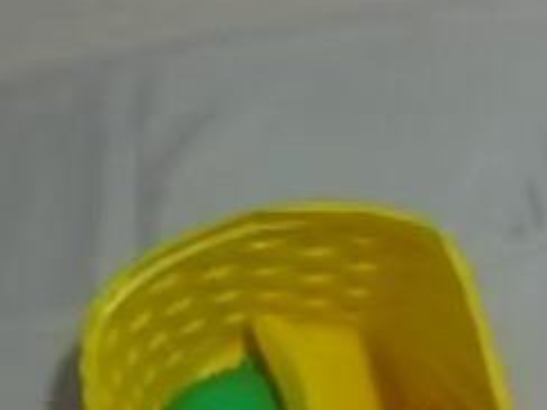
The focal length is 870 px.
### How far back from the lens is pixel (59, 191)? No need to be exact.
~589 mm

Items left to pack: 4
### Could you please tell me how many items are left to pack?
There are 4 items left to pack.

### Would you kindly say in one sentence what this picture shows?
The picture shows a blurry close view of a yellow container holding a green object and a yellow object on a greyish surface.

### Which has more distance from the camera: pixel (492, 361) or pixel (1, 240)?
pixel (1, 240)

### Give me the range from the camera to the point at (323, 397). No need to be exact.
~451 mm

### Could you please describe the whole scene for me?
A yellow container with a textured, patterned inner wall sits on a pale grey surface. Inside it are a rounded green object and a yellow object, both only partly in view. The image is rather blurry, and the upper part shows mostly the plain grey surface.

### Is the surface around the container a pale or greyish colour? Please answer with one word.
Yes

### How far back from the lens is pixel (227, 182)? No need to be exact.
~577 mm

